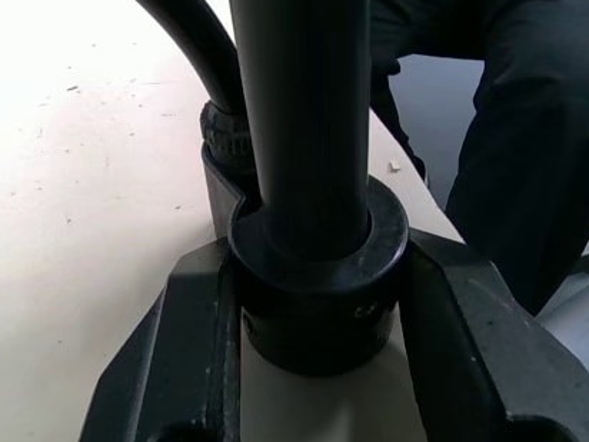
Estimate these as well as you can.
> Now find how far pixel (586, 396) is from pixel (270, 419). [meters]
0.050 metres.
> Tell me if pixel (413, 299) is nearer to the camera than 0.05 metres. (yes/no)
No.
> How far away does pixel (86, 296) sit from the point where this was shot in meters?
0.106 metres.
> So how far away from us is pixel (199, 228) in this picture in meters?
0.118 metres.
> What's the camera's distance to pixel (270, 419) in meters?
0.095 metres.
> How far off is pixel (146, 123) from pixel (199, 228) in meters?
0.039 metres.
